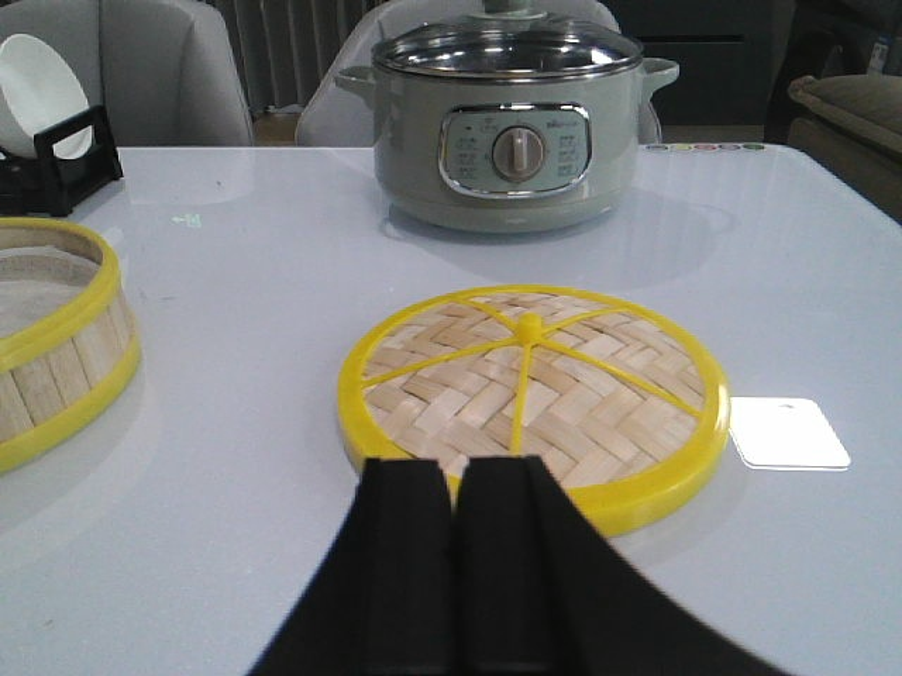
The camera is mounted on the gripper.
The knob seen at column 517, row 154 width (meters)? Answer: 0.040
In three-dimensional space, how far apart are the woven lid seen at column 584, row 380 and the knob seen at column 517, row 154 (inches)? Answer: 9.4
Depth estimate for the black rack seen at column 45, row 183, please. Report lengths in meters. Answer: 0.660
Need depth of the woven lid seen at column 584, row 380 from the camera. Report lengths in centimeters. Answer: 36.5
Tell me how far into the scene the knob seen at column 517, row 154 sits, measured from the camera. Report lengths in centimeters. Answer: 54.0
